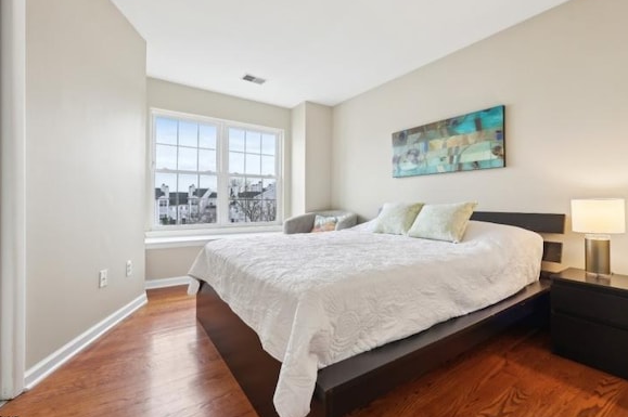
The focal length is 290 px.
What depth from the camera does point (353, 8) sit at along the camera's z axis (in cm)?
232

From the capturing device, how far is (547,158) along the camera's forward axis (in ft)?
7.95

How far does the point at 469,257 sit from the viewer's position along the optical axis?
1.82 metres

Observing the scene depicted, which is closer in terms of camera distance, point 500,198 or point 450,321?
point 450,321

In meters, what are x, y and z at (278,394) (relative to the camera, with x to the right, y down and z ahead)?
(-0.13, 0.66, 1.06)

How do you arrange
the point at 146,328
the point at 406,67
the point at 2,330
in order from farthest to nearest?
the point at 406,67 → the point at 146,328 → the point at 2,330

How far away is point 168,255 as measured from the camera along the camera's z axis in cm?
350

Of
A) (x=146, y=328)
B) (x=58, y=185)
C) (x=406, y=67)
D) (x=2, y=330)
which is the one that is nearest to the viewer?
(x=2, y=330)

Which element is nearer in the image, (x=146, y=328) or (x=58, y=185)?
(x=58, y=185)

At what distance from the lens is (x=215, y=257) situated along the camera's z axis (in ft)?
6.99

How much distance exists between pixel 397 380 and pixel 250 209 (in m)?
3.57

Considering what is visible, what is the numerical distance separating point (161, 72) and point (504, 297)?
13.4 feet

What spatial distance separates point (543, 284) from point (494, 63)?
1966 millimetres

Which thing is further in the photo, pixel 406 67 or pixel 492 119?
pixel 406 67

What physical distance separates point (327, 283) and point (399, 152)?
8.85 ft

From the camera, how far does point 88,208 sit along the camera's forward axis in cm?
212

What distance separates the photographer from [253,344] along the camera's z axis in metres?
1.49

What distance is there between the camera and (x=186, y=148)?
397 centimetres

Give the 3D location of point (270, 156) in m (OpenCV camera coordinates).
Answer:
(-0.71, -0.85, 4.72)

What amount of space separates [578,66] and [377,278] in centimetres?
237

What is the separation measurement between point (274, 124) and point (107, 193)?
280cm

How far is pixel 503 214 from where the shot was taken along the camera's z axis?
266 cm

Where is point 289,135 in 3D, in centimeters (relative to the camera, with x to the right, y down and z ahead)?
(-42, -120, 479)
